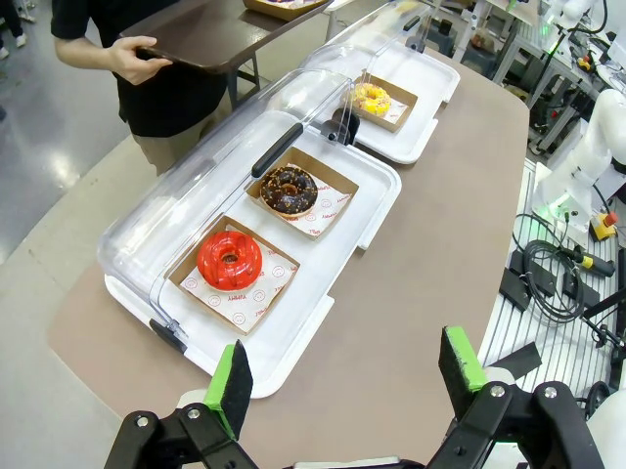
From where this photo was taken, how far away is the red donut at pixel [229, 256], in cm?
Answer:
Depth: 49.6 cm.
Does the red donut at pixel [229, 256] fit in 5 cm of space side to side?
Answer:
No.
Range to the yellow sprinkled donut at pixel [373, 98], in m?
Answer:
Depth: 0.720 m.
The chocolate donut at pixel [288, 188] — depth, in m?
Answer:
Looks like 0.568 m.
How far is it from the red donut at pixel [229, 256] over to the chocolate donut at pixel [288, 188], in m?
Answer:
Roughly 0.152 m in a straight line.
